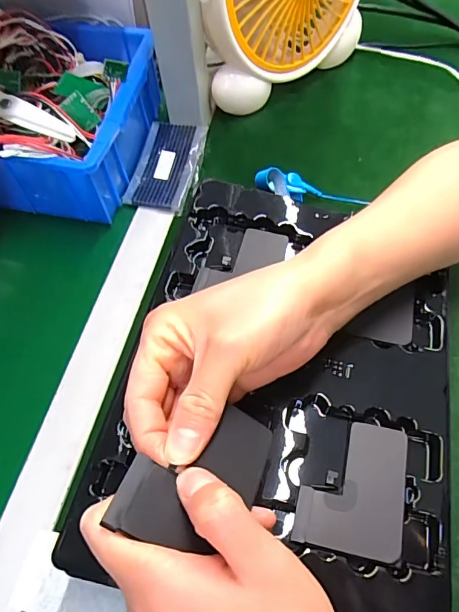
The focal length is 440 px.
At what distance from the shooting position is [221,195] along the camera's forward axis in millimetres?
361

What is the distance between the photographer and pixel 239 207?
0.359m

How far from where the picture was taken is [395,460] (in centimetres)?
25.7

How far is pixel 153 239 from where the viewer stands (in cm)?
44.6

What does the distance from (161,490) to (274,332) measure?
88mm

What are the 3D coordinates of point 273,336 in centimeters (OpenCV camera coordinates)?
(2.2, 1.5, 21.1)

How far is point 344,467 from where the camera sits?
25.6 centimetres

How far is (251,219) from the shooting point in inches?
13.88

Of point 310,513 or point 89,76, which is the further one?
point 89,76

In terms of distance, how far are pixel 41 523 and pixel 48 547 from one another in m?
0.018

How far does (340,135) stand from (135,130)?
23.2 centimetres

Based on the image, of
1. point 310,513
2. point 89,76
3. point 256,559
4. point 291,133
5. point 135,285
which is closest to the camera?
point 256,559

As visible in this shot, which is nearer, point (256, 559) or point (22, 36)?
point (256, 559)

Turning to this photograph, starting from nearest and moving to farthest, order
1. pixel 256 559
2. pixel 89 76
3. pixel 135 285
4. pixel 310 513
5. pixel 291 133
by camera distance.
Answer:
pixel 256 559 → pixel 310 513 → pixel 135 285 → pixel 89 76 → pixel 291 133

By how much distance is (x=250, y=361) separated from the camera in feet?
0.681

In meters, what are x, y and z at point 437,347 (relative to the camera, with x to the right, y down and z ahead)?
(0.145, 0.029, 0.295)

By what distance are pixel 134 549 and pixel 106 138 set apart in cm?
34.4

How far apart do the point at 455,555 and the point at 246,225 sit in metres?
0.288

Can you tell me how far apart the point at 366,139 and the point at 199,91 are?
19.4cm

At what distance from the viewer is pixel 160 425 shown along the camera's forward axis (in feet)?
0.687

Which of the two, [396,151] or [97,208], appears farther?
[396,151]

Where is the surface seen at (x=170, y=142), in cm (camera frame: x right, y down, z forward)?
(-6.3, -17.6, 48.8)

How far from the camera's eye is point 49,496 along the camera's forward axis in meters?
0.332
